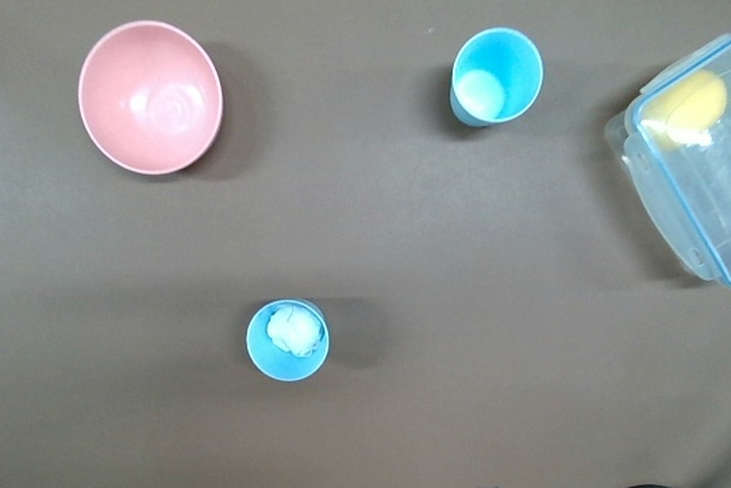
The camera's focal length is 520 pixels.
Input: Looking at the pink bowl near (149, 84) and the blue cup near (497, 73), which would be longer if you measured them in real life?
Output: pink bowl
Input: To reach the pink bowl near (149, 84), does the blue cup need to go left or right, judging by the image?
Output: left
